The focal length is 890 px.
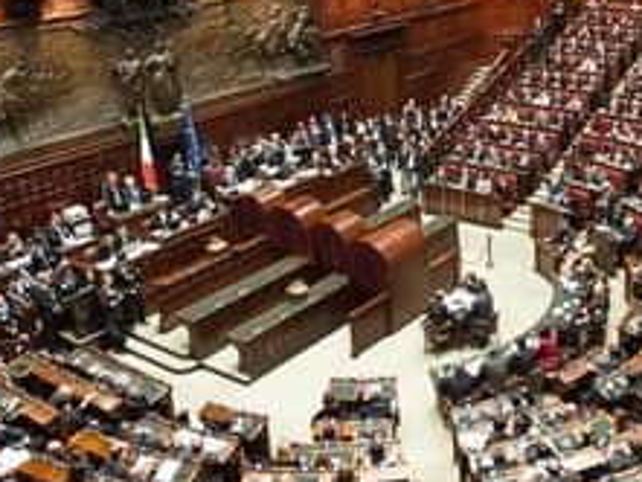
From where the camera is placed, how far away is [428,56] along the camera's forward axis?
842 inches

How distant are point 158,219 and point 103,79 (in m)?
2.69

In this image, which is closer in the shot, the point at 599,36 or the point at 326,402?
the point at 326,402

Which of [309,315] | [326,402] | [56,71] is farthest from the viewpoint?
[56,71]

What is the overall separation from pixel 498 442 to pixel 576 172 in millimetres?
7177

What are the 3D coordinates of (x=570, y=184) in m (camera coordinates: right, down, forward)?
(4.08, -0.90, 14.19)

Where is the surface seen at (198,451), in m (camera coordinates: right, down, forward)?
(-1.05, 1.91, 9.05)

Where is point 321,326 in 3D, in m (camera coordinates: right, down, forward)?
(0.07, 1.15, 12.89)

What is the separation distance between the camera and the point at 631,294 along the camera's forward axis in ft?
38.7

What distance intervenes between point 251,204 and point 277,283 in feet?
5.64

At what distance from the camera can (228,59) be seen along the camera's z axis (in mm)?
17299

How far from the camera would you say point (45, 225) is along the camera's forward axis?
15.4 m

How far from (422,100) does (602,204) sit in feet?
29.2

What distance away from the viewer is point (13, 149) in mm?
14860

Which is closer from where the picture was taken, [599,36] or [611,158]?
[611,158]

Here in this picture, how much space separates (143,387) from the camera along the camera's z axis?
1077cm

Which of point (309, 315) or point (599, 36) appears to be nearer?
point (309, 315)

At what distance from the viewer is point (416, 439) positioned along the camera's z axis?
1017 centimetres

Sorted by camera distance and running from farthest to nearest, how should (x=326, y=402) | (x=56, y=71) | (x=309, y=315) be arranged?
1. (x=56, y=71)
2. (x=309, y=315)
3. (x=326, y=402)

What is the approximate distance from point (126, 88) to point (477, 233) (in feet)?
21.3

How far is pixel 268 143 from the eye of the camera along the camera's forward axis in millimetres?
17194

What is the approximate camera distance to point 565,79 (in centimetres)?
1790

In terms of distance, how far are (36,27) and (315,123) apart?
18.6 feet
